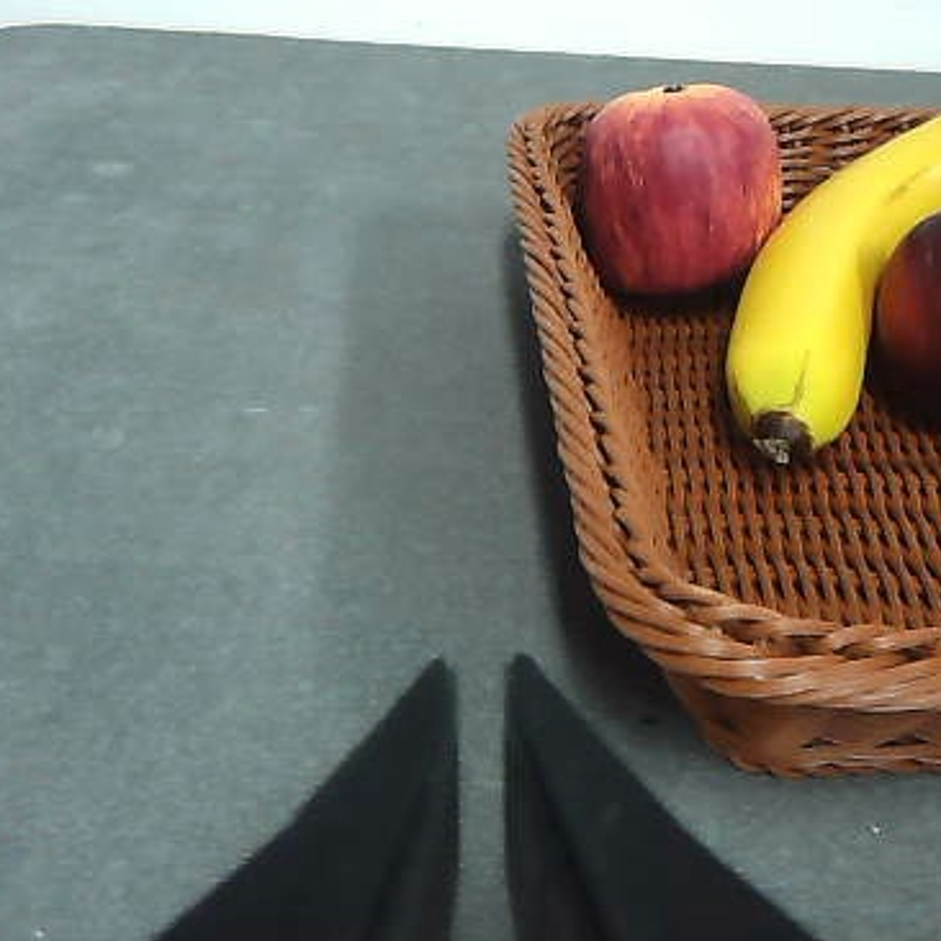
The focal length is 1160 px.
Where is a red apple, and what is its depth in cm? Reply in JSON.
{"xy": [682, 168], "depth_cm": 36.4}
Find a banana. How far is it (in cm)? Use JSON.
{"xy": [798, 348], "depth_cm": 32.0}
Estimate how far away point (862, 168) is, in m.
0.388
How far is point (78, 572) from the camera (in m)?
0.299
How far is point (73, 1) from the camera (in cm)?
66.9
